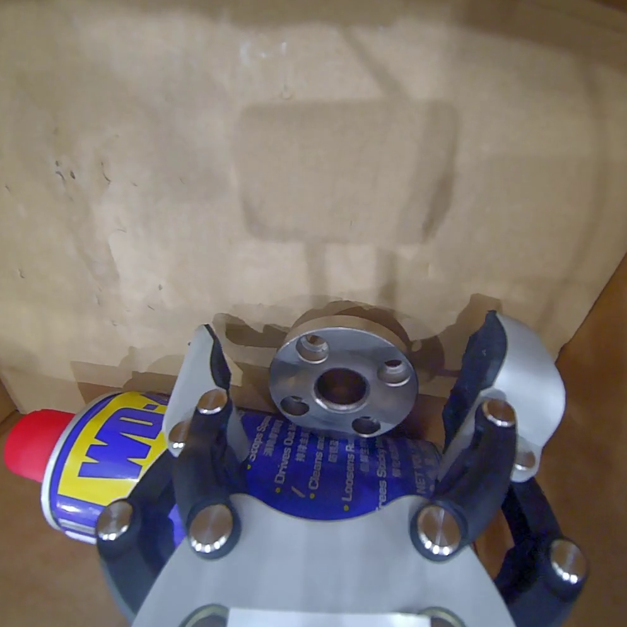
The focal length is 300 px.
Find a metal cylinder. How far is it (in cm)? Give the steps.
Position in the image: (341, 373)
Opposite edges: (272, 362), (418, 386)
Span in pixels = √((418 - 272)² + (386 - 362)²) = 148 px
True span ≈ 5.4 cm
Distance from the camera = focal length · true span / span in pixels = 300 · 5.4 / 148 = 10.9 cm
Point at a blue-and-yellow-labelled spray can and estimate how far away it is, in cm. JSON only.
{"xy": [89, 458], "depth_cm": 10.8}
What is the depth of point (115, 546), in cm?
6.2
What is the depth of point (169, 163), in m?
0.096
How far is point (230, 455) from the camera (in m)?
0.082
